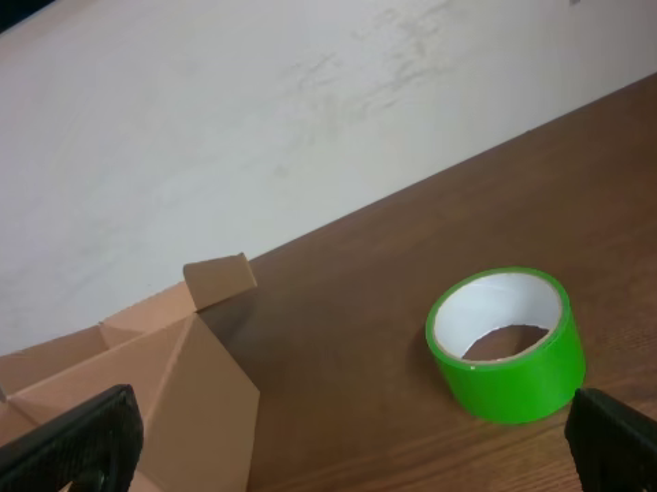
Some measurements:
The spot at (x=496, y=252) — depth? 40.6 cm.
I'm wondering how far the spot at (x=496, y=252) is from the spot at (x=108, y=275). 55.7 cm.
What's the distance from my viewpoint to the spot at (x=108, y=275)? 68.1 cm.
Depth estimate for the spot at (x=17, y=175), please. 60.9 cm.
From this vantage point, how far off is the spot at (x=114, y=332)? 50.9 cm.
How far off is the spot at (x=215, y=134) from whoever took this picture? 58.7 cm.
